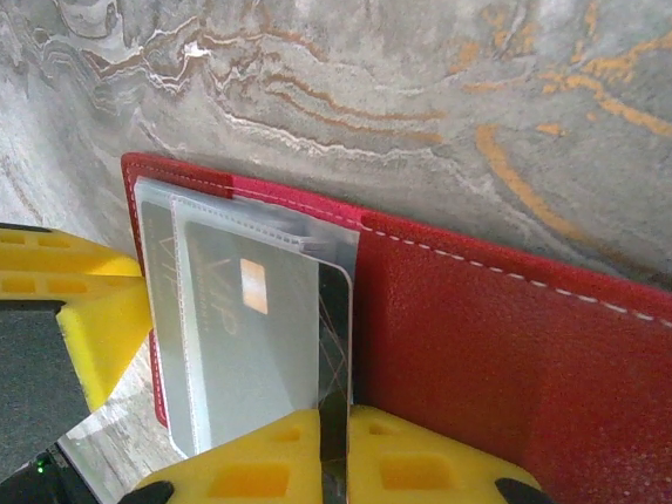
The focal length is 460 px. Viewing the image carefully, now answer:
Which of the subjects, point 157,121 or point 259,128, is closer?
point 259,128

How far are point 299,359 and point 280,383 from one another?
1.1 centimetres

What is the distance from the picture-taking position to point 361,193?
86 mm

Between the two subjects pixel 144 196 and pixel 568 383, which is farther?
pixel 144 196

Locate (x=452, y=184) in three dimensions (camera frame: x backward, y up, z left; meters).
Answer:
(-0.073, 0.011, -0.018)

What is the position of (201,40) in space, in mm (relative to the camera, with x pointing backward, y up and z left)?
(-108, 50, 32)

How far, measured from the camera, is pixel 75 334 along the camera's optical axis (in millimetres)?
120

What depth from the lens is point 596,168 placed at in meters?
0.059

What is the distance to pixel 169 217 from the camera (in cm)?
11.8

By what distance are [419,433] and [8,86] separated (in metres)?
0.255

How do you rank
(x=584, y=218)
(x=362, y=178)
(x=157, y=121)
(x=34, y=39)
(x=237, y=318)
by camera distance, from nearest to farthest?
(x=584, y=218)
(x=362, y=178)
(x=237, y=318)
(x=157, y=121)
(x=34, y=39)

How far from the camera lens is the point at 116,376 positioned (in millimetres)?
136

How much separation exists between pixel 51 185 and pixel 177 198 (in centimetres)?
14.5

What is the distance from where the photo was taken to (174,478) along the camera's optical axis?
64 mm

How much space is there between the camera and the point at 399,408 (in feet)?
0.283

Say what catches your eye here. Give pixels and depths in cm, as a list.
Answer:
- dark-banded credit card (334,328): 8.5 cm

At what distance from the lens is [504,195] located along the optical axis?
0.068 metres
